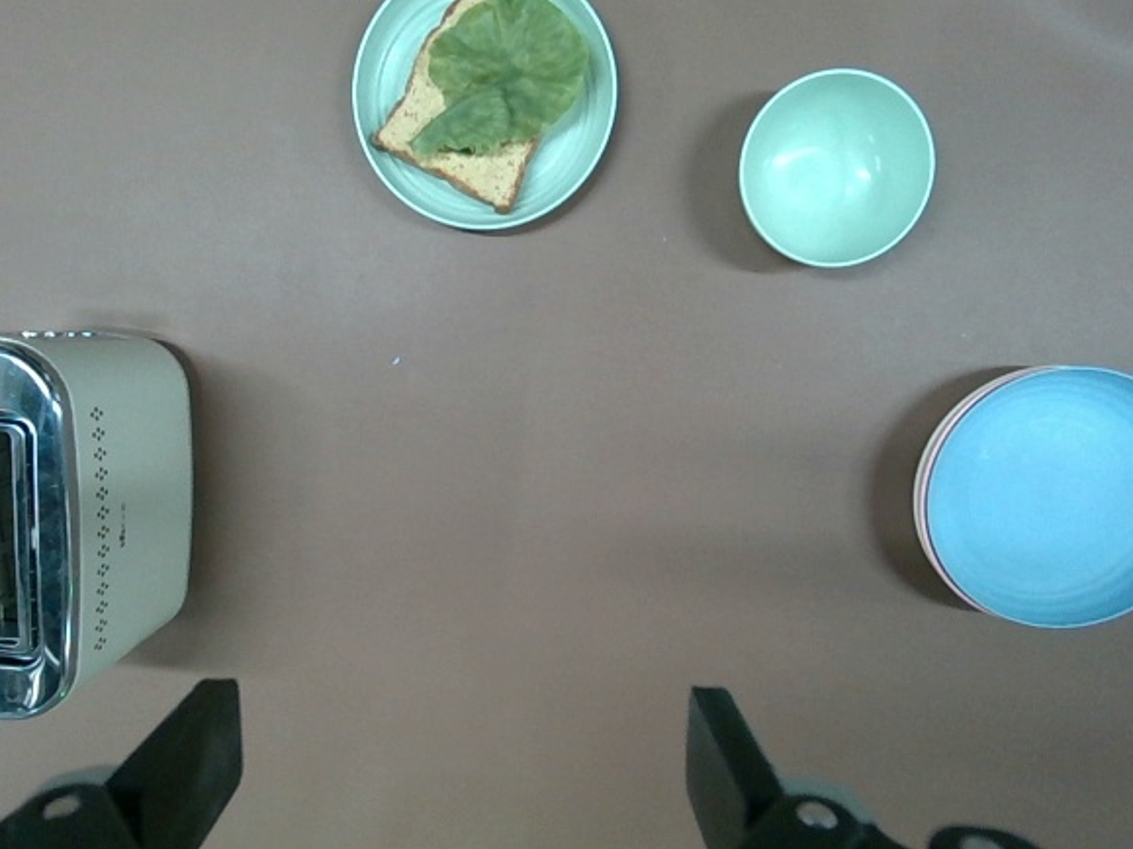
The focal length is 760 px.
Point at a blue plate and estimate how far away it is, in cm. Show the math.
Position in the image: (570, 153)
Opposite edges: (353, 96), (617, 96)
Span in the image = 617 - 353 = 264 px
True span ≈ 19.9 cm
Depth = focal length * true span / span in the image = 760 * 19.9 / 264 = 57.3 cm
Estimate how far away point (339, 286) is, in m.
0.612
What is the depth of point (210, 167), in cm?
60.4
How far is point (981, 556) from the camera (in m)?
0.585
